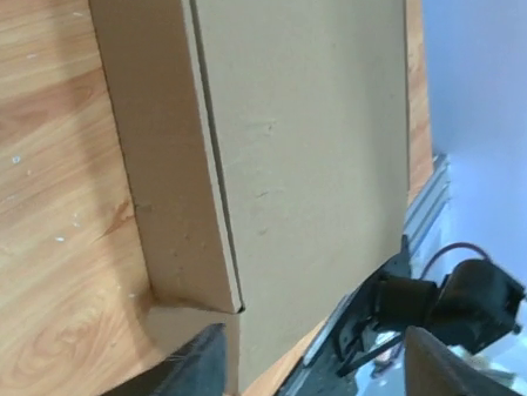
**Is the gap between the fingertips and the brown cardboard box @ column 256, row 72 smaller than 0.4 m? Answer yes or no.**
Yes

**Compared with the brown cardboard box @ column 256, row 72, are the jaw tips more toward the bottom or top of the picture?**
Bottom

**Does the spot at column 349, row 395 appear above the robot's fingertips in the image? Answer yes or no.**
No

